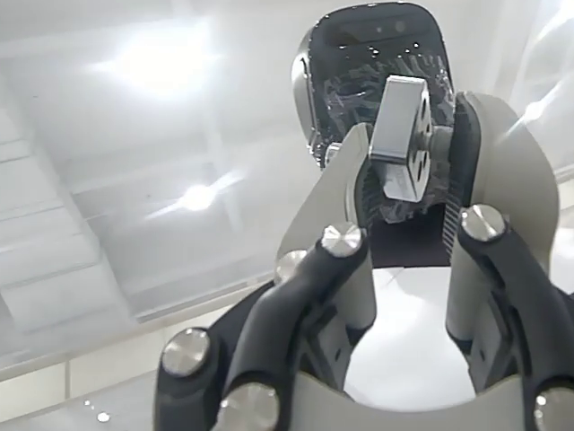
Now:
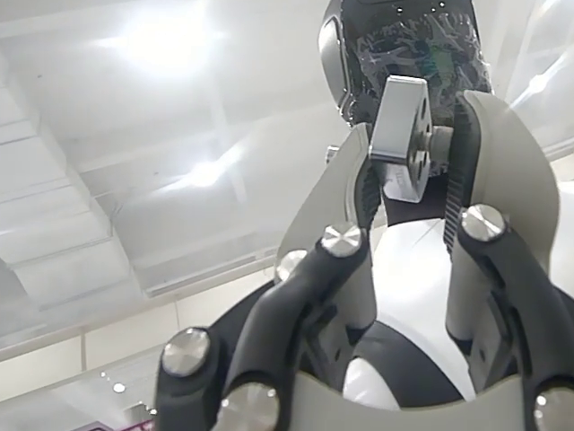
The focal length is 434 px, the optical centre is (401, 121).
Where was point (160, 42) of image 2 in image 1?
[158, 65]
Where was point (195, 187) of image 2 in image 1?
[188, 211]
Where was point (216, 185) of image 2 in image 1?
[209, 209]
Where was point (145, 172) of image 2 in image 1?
[138, 195]
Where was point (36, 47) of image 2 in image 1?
[33, 67]
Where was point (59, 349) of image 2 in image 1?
[43, 376]
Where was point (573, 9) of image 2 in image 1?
[569, 37]
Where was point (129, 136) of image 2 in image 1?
[123, 157]
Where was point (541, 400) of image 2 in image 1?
on the gripper
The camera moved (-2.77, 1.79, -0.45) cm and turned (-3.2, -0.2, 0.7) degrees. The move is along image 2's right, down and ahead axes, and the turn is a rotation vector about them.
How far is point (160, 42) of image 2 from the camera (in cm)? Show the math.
Same point in image 1: (158, 65)
Lens distortion: too large to triangulate
Depth ~ 322.6 cm
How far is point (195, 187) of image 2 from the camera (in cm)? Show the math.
Same point in image 1: (188, 211)
Lens distortion: too large to triangulate
Depth ~ 403.8 cm
